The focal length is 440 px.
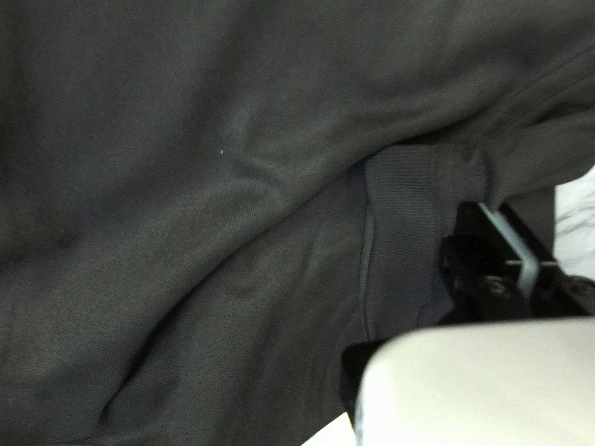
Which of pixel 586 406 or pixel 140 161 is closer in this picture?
pixel 586 406

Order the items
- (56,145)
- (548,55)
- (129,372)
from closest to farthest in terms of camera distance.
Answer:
(56,145), (548,55), (129,372)

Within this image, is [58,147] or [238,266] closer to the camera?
[58,147]

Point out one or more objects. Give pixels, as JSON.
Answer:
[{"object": "ribbed band", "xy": [404, 223]}]

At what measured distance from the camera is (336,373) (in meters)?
0.23

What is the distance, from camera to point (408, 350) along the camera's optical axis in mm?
73

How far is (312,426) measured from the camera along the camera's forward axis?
0.24 metres

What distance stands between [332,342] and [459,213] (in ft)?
0.33

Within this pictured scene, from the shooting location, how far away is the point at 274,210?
169 millimetres

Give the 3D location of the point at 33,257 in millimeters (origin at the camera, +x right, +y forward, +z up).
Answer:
(-96, 161, -12)

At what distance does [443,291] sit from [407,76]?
94 millimetres

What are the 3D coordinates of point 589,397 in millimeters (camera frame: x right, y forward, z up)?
(43, 63, -26)

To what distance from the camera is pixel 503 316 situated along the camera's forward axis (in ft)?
0.32

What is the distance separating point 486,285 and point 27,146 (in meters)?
0.15

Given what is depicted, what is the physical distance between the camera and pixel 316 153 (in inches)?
6.49

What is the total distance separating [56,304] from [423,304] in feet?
0.50

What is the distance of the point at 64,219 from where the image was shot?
0.16m

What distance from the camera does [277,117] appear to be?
0.523 feet
